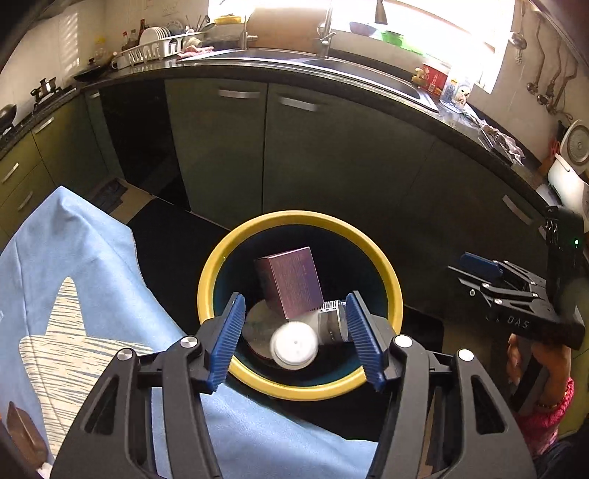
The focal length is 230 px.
which farther the point at column 259, row 383 vs the point at column 279, row 115 ... the point at column 279, row 115
the point at column 205, row 341 z-depth ... 7.8 cm
distance from camera to the point at column 191, row 123 ... 61.1 cm
excess range of the point at column 172, row 312 relative to the point at column 301, row 238 ... 46.4 cm
